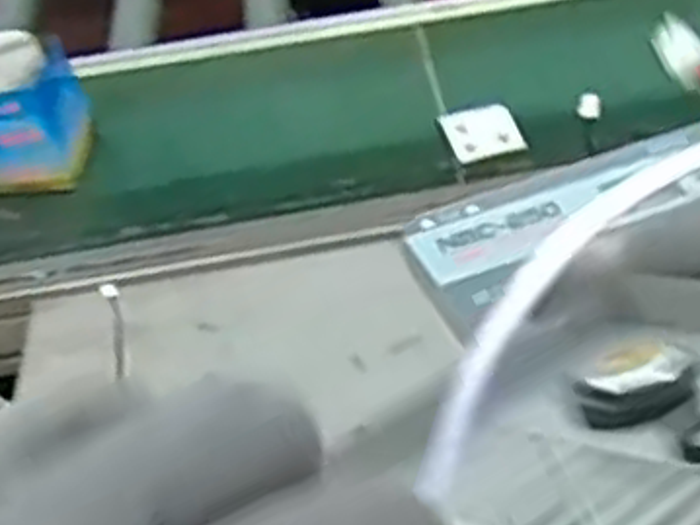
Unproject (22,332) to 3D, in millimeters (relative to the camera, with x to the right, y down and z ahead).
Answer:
(-241, 52, 932)

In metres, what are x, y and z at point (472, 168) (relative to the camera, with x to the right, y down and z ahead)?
(0.102, -0.078, 1.006)

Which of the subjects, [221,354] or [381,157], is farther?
[381,157]

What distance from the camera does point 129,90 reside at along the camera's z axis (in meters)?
1.155

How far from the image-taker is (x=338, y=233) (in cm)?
97.0

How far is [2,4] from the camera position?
153.8 centimetres

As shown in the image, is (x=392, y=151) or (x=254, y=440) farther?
(x=392, y=151)

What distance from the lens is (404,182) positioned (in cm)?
100.5

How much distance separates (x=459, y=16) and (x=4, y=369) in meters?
0.570

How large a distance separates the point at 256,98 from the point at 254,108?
1.5 cm

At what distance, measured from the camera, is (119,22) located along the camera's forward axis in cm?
143.6

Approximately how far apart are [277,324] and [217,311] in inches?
1.89

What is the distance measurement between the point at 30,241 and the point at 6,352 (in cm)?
13.3

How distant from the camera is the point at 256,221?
992mm

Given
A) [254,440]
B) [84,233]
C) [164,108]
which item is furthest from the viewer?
[164,108]

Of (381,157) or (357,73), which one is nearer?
(381,157)

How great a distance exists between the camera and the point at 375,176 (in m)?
1.017

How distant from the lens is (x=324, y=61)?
1172mm

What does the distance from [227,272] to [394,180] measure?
16.1 cm

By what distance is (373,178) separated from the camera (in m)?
1.014

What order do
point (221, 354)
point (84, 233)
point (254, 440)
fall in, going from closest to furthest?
point (254, 440)
point (221, 354)
point (84, 233)

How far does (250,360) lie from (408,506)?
0.762m

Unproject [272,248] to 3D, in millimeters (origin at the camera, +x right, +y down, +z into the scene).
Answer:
(-61, -11, 968)
